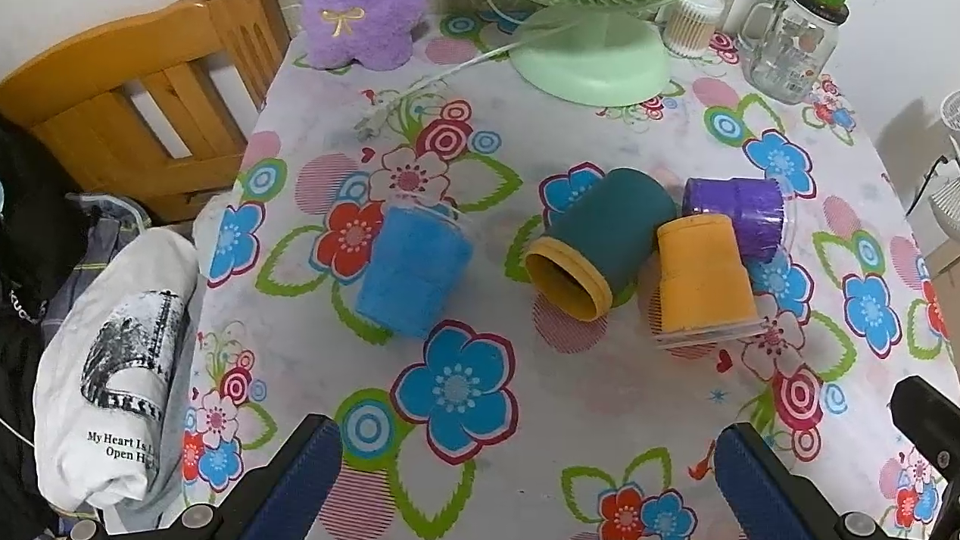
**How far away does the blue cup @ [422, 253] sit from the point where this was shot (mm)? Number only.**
288

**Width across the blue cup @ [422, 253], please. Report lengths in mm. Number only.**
59

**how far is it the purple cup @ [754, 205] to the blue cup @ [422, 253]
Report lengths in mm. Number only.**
236

